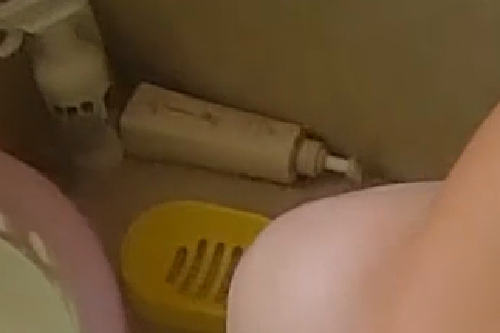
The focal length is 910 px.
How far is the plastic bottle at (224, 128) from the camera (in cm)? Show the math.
Edge pixels: (120, 116), (361, 176)
Physical size ≈ 26.1 cm
Size in the image = √((361 - 120)² + (176 - 116)²) = 248 px
Depth = focal length × physical size / size in the image = 910 × 26.1 / 248 = 95.8 cm
